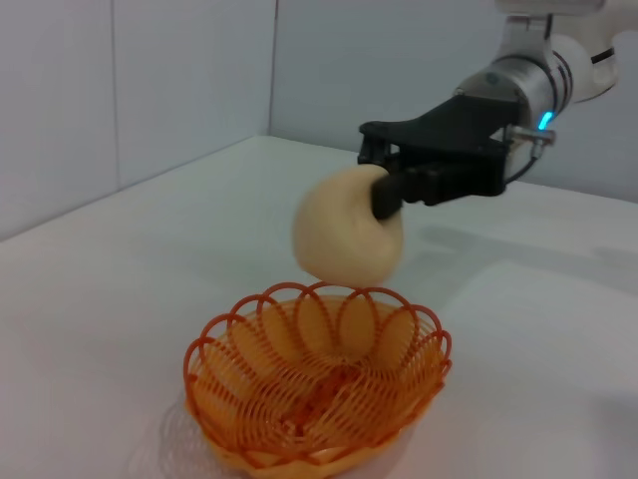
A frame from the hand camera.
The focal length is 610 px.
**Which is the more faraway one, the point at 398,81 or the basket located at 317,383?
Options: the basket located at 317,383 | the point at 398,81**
the point at 398,81

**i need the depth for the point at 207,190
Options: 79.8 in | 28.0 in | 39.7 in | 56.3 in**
28.0 in

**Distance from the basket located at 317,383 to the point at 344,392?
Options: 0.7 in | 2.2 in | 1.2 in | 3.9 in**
0.7 in

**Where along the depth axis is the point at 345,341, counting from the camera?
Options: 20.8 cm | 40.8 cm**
40.8 cm

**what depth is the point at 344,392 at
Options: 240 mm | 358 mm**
358 mm

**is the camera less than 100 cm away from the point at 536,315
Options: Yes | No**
Yes

